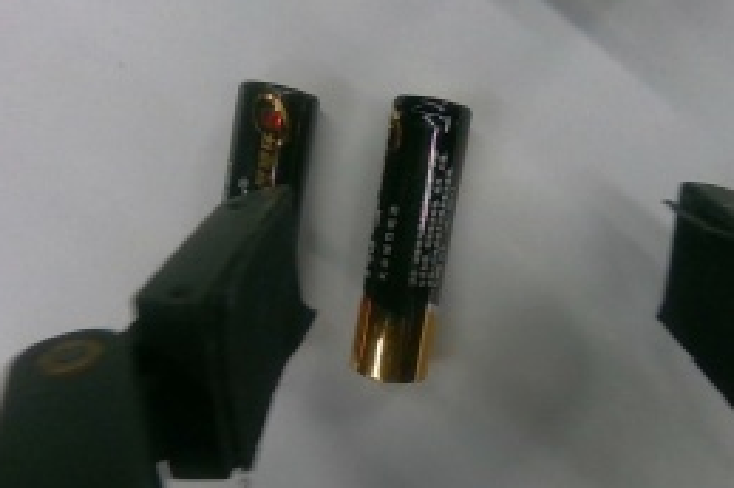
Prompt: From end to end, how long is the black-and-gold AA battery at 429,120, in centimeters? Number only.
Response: 4.9

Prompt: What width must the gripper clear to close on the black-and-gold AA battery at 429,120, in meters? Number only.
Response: 0.013

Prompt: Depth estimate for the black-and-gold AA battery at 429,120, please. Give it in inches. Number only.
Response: 4.0

